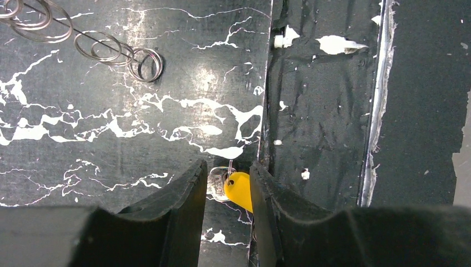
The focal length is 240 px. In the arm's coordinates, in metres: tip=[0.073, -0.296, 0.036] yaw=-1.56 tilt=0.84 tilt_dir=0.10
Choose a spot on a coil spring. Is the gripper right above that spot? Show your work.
Coil spring: pixel (26, 30)
Going straight down, the gripper lands at: (230, 159)
Error right in the picture ≈ -0.157 m
Error up in the picture ≈ 0.098 m
Picture right, in the arm's axes = (cos(yaw), sin(yaw)) = (cos(-1.56), sin(-1.56)) = (0.011, -1.000)
Picture up, in the arm's axes = (-sin(yaw), cos(yaw)) = (1.000, 0.011)
Move = error right * picture right + error up * picture up = -0.157 * (0.011, -1.000) + 0.098 * (1.000, 0.011) = (0.096, 0.158) m
Target = tip + move = (0.073, -0.296) + (0.096, 0.158) = (0.169, -0.138) m
Length of the move = sqrt(0.096^2 + 0.158^2) = 0.185 m
Lined up (within 0.02 m)? 0.185 >= 0.02, so no
